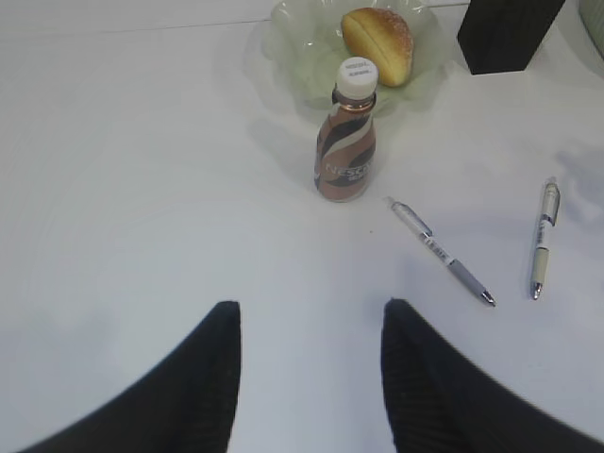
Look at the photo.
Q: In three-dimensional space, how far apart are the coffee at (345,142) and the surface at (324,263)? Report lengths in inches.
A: 4.9 inches
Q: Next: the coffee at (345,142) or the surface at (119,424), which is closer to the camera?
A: the surface at (119,424)
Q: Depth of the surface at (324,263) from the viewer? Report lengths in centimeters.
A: 45.7 centimeters
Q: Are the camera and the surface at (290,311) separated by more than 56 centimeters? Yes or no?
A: no
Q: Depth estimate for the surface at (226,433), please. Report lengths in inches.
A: 4.0 inches
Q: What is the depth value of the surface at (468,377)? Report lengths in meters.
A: 0.082 meters
